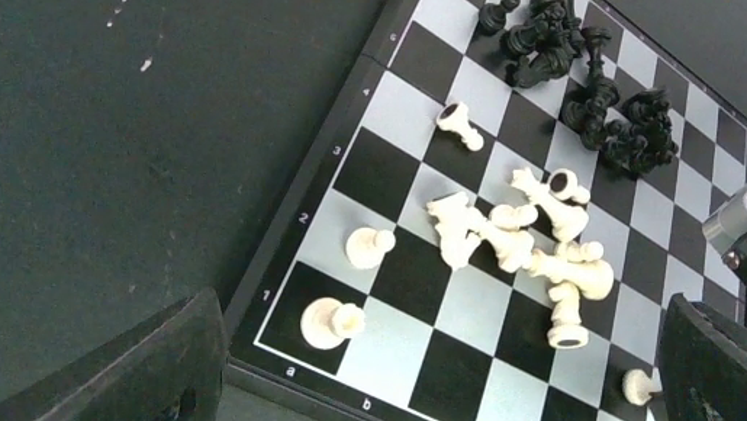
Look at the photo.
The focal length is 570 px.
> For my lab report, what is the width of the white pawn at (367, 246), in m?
My estimate is 0.015 metres.
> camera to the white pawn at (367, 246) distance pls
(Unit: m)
Estimated at 0.222 metres.
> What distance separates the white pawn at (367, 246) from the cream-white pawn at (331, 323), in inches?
1.6 inches or so.
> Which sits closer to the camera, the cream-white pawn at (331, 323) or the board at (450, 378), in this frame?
Should be the cream-white pawn.
